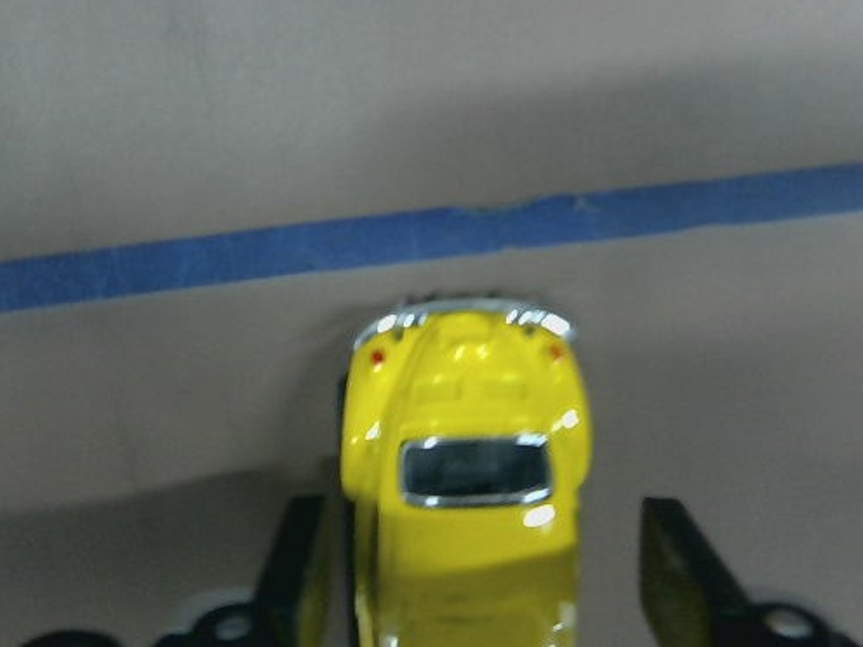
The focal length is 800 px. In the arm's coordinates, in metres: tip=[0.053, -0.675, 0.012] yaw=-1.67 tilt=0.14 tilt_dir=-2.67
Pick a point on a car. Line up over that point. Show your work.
Car: at (467, 425)
Spot straight below the gripper: (481, 538)
Gap right in the picture ≈ -0.004 m
Gap up in the picture ≈ 0.029 m
Picture right, in the arm's axes = (cos(yaw), sin(yaw)) = (cos(-1.67), sin(-1.67)) = (-0.099, -0.995)
Picture up, in the arm's axes = (-sin(yaw), cos(yaw)) = (0.995, -0.099)
Move = gap right × picture right + gap up × picture up = -0.004 × (-0.099, -0.995) + 0.029 × (0.995, -0.099) = (0.029, 0.001) m
New position = tip + move = (0.053, -0.675) + (0.029, 0.001) = (0.082, -0.674) m
Distance to move = √(0.029² + 0.001²) = 0.029 m
Lined up to begin with (within 0.02 m)? 0.029 ≥ 0.02, so no
